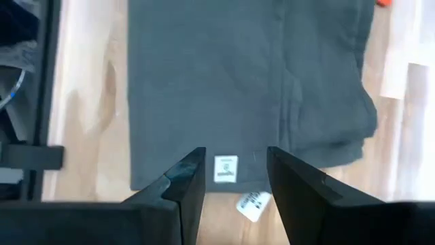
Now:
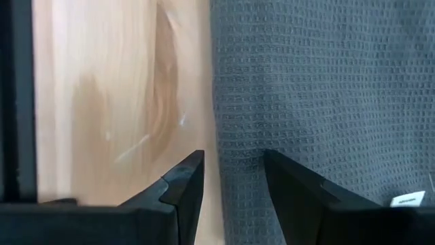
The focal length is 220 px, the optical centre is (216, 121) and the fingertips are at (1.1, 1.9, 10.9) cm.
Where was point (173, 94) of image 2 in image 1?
[113, 100]
